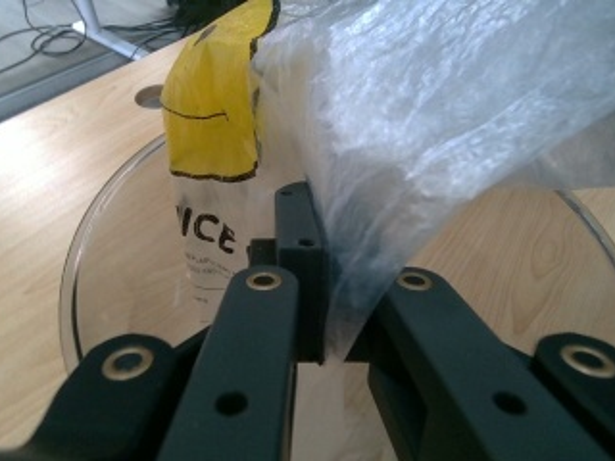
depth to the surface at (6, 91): 1508 mm
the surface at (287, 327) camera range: 64 mm
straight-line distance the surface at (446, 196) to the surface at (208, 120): 82 mm
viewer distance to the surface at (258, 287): 75 mm
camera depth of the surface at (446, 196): 82 mm
